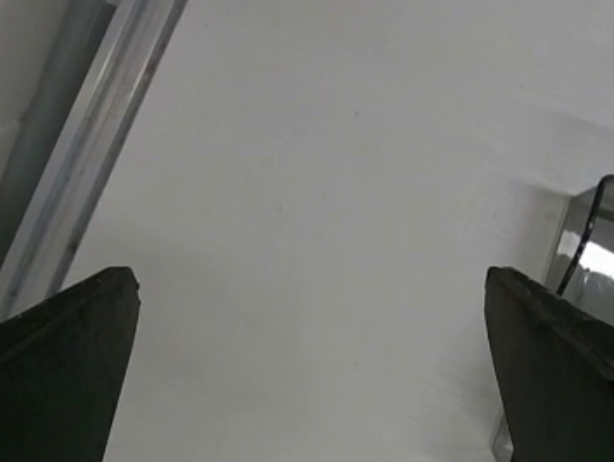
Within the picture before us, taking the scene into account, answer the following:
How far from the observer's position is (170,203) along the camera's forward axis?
40.4 centimetres

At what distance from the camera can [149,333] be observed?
0.401m

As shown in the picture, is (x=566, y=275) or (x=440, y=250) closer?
(x=566, y=275)

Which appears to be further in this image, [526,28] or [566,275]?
[526,28]

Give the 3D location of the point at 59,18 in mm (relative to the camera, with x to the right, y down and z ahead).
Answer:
(-164, -141, 448)

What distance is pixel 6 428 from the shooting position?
9.4cm

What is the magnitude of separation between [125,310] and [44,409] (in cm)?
4.2

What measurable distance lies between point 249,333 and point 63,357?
285mm

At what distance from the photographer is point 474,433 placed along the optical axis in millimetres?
377

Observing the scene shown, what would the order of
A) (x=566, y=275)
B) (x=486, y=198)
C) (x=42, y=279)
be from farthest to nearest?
1. (x=42, y=279)
2. (x=486, y=198)
3. (x=566, y=275)

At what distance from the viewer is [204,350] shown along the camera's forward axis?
39.7 centimetres

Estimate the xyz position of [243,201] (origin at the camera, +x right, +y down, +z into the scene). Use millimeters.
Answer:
(-37, -17, 399)

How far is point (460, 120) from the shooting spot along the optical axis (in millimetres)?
386

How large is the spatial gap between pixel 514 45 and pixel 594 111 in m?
0.059

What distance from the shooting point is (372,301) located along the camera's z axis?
0.387m

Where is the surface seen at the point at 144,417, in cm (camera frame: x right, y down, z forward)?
(-9.4, 10.8, 39.9)

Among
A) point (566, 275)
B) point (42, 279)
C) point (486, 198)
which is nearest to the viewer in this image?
point (566, 275)

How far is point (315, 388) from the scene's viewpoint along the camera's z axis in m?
0.388

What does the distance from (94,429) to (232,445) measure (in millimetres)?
279

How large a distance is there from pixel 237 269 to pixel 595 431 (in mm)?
322

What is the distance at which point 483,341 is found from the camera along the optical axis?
1.245ft

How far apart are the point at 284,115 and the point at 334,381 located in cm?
15.7
